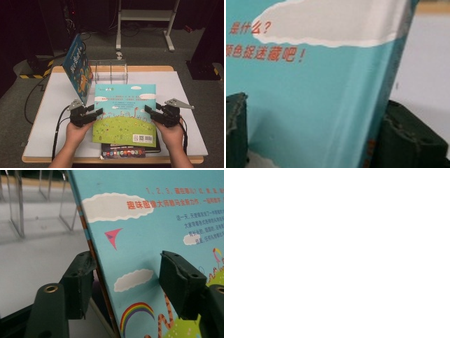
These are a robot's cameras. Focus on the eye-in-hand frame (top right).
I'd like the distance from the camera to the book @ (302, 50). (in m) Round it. Estimated at 0.10 meters.
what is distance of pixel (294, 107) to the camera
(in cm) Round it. Close to 9 centimeters.
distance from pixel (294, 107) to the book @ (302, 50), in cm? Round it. It's about 2 centimeters.
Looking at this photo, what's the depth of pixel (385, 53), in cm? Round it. That's 9 centimeters.
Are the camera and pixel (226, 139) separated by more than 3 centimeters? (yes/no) yes
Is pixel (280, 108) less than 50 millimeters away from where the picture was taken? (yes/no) no
